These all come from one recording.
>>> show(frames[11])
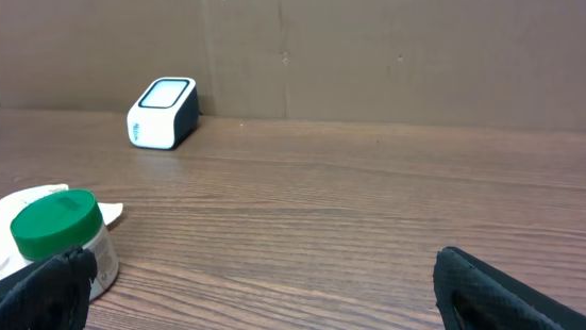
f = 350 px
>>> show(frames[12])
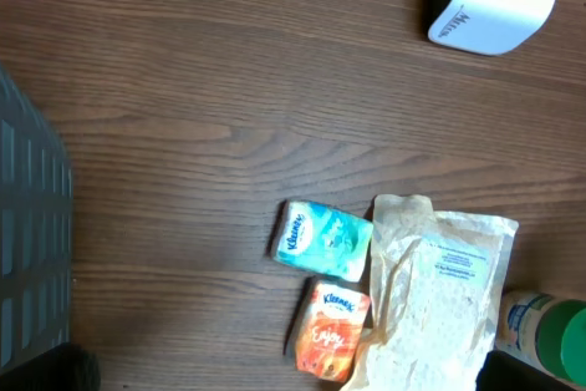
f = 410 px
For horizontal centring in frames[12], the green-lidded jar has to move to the left.
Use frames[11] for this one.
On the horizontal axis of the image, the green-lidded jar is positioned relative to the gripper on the left.
